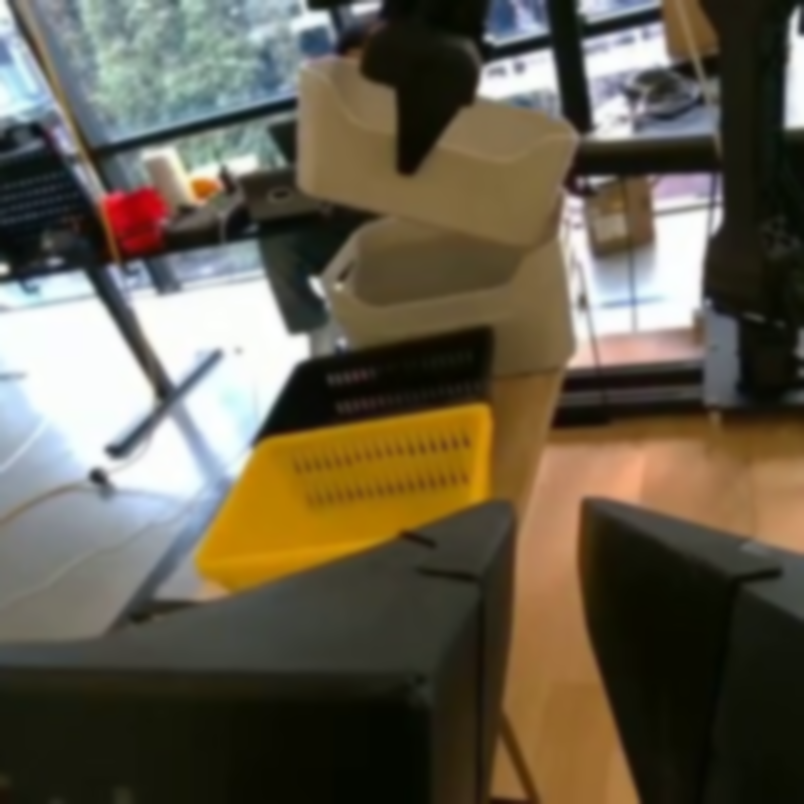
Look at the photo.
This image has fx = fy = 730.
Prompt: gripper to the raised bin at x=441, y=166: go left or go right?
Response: left

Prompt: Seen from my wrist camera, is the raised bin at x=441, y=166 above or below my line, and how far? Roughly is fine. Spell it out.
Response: four centimetres up

